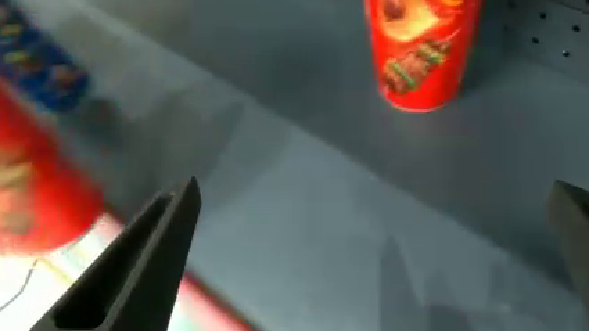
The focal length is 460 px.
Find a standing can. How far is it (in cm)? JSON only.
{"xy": [423, 28], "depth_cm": 27.4}
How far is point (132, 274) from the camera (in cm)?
8.4
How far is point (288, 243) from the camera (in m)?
0.331
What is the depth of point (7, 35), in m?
0.341
